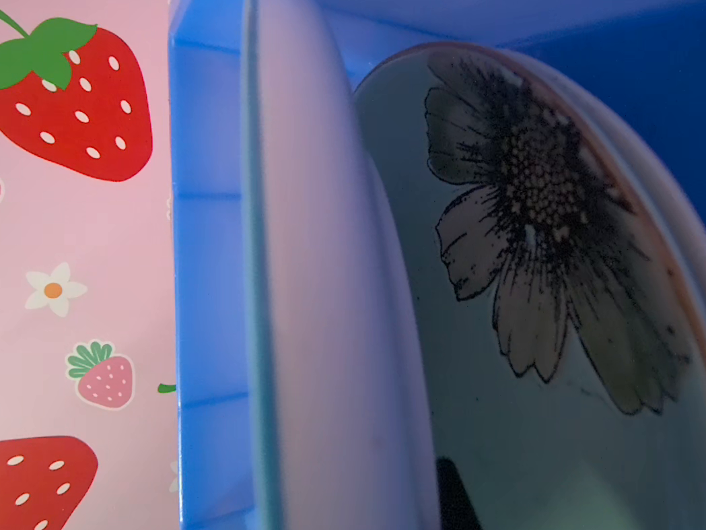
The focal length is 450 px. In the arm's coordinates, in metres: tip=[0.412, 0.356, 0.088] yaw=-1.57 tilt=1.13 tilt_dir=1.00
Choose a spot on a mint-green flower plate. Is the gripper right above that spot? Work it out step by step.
Mint-green flower plate: pixel (568, 395)
Spot straight below the gripper: (541, 444)
Gap right in the picture ≈ 0.010 m
Gap up in the picture ≈ 0.014 m
Picture right, in the arm's axes = (cos(yaw), sin(yaw)) = (cos(-1.57), sin(-1.57)) = (0.001, -1.000)
Picture up, in the arm's axes = (-sin(yaw), cos(yaw)) = (1.000, 0.001)
Move = gap right · picture right + gap up · picture up = 0.010 · (0.001, -1.000) + 0.014 · (1.000, 0.001) = (0.014, -0.010) m
Goal = tip + move = (0.412, 0.356) + (0.014, -0.010) = (0.426, 0.346) m
Length of the move = √(0.014² + (-0.010)²) = 0.017 m
Lined up (within 0.02 m)? 0.017 < 0.02, so yes
